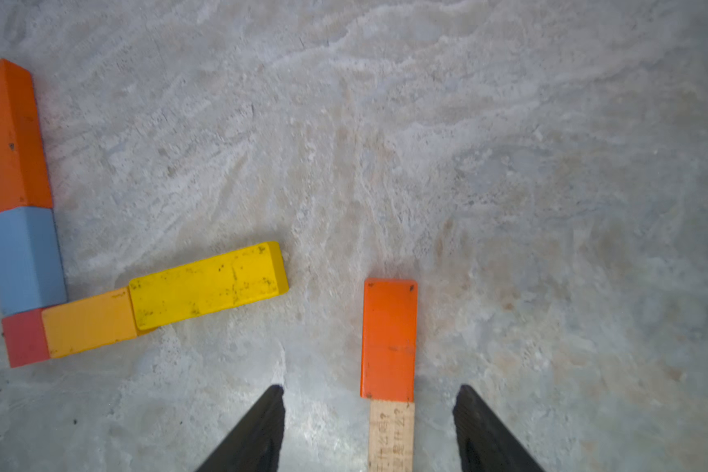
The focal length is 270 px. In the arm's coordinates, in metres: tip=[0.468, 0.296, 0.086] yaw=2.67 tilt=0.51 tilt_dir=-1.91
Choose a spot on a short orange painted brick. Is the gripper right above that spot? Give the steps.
Short orange painted brick: pixel (388, 338)
Where the gripper would land: (381, 348)
Gap right in the image ~ 0.003 m
Gap up in the image ~ 0.005 m
Image right, in the arm's axes = (cos(yaw), sin(yaw)) = (cos(2.67), sin(2.67)) = (-0.891, 0.454)
Image up, in the arm's axes = (-sin(yaw), cos(yaw)) = (-0.454, -0.891)
Move = gap right * image right + gap up * image up = 0.003 * (-0.891, 0.454) + 0.005 * (-0.454, -0.891) = (-0.005, -0.003) m
Target = tip + move = (0.468, 0.296) + (-0.005, -0.003) = (0.463, 0.293) m
Distance to move = sqrt((-0.005)**2 + (-0.003)**2) = 0.006 m
Lined up (within 0.02 m)? 0.006 < 0.02, so yes
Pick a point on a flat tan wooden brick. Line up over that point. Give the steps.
Flat tan wooden brick: pixel (390, 445)
Where the gripper would land: (381, 348)
Gap right in the image ~ 0.006 m
Gap up in the image ~ -0.049 m
Image right, in the arm's axes = (cos(yaw), sin(yaw)) = (cos(2.67), sin(2.67)) = (-0.891, 0.454)
Image up, in the arm's axes = (-sin(yaw), cos(yaw)) = (-0.454, -0.891)
Move = gap right * image right + gap up * image up = 0.006 * (-0.891, 0.454) + (-0.049) * (-0.454, -0.891) = (0.017, 0.046) m
Target = tip + move = (0.468, 0.296) + (0.017, 0.046) = (0.485, 0.342) m
Distance to move = sqrt(0.017**2 + 0.046**2) = 0.049 m
Lined up before the move (within 0.02 m)? 0.049 >= 0.02, so no
